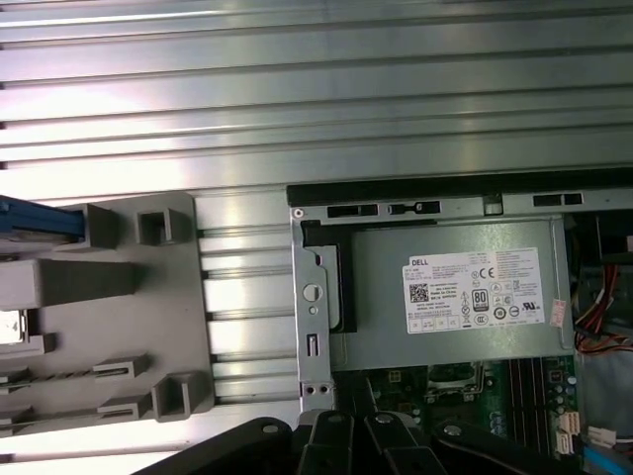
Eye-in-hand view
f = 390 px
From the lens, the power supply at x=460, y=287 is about 22 cm away.
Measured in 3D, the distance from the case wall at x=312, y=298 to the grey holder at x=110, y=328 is 26 cm.
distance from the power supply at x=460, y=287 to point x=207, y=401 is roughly 26 cm
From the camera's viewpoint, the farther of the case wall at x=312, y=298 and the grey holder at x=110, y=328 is the grey holder.
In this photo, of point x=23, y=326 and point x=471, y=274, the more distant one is point x=23, y=326.
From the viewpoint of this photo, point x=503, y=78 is 38 cm away.
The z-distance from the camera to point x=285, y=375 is 37 cm.
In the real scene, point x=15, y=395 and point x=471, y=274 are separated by 41 cm, point to point.
